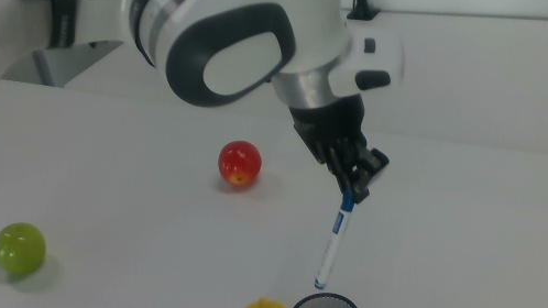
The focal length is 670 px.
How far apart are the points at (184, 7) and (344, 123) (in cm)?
20.9
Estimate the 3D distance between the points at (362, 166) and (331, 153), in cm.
3.6
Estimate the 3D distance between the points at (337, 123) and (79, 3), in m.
0.266
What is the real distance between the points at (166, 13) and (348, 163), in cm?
26.9
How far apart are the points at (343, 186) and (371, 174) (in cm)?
10.2
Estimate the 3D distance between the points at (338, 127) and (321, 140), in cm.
2.4
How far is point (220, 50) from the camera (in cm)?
53.1
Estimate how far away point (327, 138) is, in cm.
67.3
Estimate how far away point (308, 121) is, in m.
0.664
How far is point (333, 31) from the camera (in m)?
0.596
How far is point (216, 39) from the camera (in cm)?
53.1
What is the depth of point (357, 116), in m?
0.672
